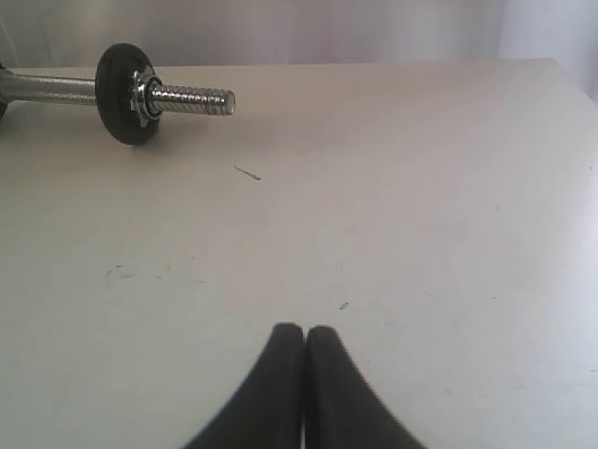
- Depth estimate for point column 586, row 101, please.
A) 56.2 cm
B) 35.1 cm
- A) 56.2 cm
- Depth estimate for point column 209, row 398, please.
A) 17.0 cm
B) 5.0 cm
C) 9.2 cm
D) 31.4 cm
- D) 31.4 cm
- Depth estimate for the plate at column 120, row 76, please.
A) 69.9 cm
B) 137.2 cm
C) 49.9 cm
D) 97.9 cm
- C) 49.9 cm
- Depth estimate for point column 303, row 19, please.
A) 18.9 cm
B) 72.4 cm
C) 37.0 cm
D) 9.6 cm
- B) 72.4 cm
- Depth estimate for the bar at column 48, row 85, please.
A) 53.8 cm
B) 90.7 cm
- A) 53.8 cm
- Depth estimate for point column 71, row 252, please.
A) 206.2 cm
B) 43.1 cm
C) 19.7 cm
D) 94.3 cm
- B) 43.1 cm
